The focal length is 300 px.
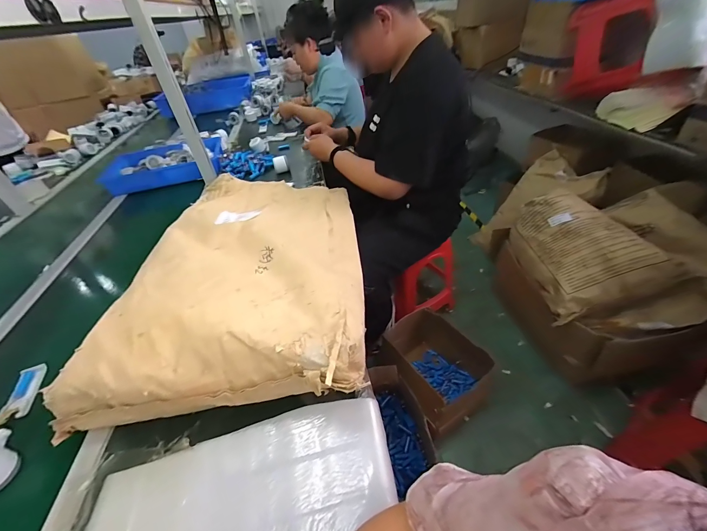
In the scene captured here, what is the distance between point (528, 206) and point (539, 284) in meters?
0.342

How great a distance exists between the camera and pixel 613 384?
1.140 m

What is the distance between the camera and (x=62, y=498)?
0.404m

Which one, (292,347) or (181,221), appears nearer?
(292,347)

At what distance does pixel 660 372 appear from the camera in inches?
41.97

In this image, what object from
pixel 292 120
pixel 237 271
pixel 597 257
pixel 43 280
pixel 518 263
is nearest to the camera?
pixel 237 271

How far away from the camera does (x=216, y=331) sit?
0.427 meters

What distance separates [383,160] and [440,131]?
0.202 meters

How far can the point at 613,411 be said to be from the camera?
1151 millimetres

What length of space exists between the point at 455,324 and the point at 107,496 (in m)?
1.382

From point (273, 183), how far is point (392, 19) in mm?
564

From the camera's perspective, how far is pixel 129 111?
2022mm

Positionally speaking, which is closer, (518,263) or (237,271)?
(237,271)

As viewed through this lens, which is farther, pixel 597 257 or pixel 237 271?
pixel 597 257

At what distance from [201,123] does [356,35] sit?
5.116 feet

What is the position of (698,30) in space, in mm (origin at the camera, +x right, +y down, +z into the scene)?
(1061, -724, 931)

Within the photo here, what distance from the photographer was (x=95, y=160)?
1516 millimetres

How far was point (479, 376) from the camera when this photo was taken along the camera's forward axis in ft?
3.680

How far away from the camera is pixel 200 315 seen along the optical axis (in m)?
0.447

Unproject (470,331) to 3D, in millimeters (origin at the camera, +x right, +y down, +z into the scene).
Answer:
(566, 320, 1460)

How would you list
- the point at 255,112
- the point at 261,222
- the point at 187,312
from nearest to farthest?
the point at 187,312
the point at 261,222
the point at 255,112

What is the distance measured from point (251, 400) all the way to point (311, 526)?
0.174 m

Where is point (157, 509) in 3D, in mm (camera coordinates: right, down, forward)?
(-250, 310, 385)
